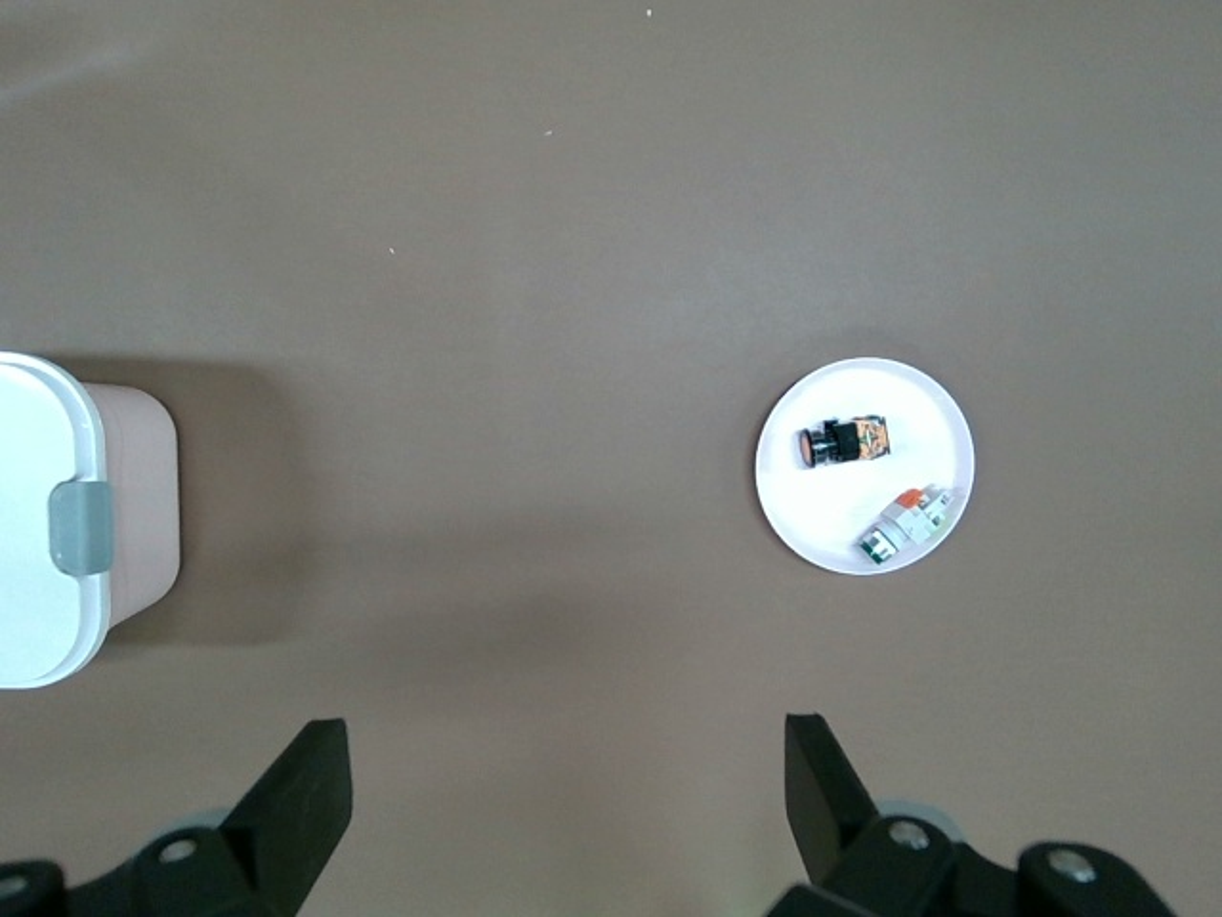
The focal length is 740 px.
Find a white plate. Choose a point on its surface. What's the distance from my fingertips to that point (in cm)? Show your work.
Where the fingertips would meet: pixel (566, 730), depth ≈ 16.4 cm
White plate: pixel (821, 507), depth ≈ 64.2 cm
Forward = object depth − fingertip depth = 64.2 − 16.4 = 47.8 cm
Right of the fingertips ≈ 19.0 cm
Down from the fingertips ≈ -2.0 cm
Straight-line distance = √(forward² + right² + down²) = √(47.8² + 19.0² + (-2.0)²) = 51.5 cm
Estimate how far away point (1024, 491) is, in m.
0.641
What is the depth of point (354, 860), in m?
0.689
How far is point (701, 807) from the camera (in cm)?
67.5
